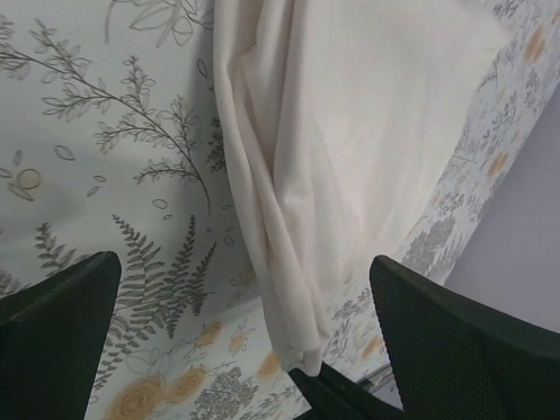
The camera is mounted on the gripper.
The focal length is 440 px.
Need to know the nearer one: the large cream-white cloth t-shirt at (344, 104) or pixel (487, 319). pixel (487, 319)
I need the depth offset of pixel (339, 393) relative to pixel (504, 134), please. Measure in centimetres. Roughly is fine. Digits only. -40
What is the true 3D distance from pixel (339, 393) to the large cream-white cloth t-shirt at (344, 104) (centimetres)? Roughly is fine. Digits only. 13
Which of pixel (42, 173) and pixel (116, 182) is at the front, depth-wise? pixel (42, 173)
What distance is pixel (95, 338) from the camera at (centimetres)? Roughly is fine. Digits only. 12
